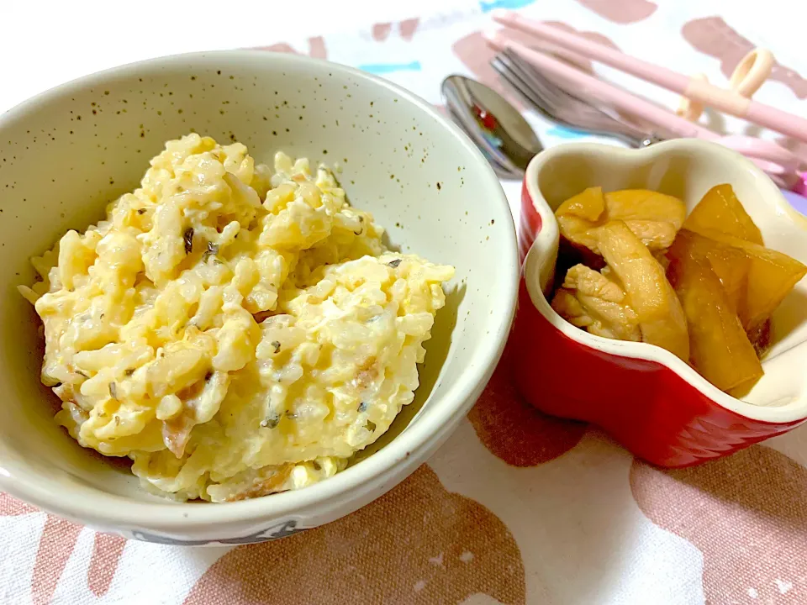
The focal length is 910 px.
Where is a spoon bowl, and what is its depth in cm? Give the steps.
Position in the image: (492, 125)
Edge pixels: (448, 76), (527, 164)
Size in the image = sqrt((527 - 448)^2 + (164 - 76)^2) = 118 px
Actual size: about 3.3 cm
Depth = focal length * actual size / size in the image = 910 * 3.3 / 118 = 25.4 cm
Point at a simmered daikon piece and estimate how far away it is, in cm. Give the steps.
Position in the image: (711, 321)
Edge pixels: (676, 239), (741, 390)
Size in the image = sqrt((741 - 676)^2 + (390 - 239)^2) = 164 px
Actual size: about 3.4 cm
Depth = focal length * actual size / size in the image = 910 * 3.4 / 164 = 18.9 cm
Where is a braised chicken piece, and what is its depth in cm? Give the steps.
Position in the image: (645, 288)
Edge pixels: (609, 223), (685, 360)
Size in the image = sqrt((685 - 609)^2 + (360 - 223)^2) = 157 px
Actual size: about 3.2 cm
Depth = focal length * actual size / size in the image = 910 * 3.2 / 157 = 18.5 cm
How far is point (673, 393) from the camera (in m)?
0.180
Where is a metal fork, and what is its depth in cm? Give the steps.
Position in the image: (566, 103)
Edge pixels: (490, 63), (650, 144)
Size in the image = sqrt((650 - 490)^2 + (144 - 63)^2) = 179 px
Actual size: about 5.2 cm
Depth = focal length * actual size / size in the image = 910 * 5.2 / 179 = 26.4 cm
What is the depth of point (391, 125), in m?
0.197
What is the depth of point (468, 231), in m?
0.185
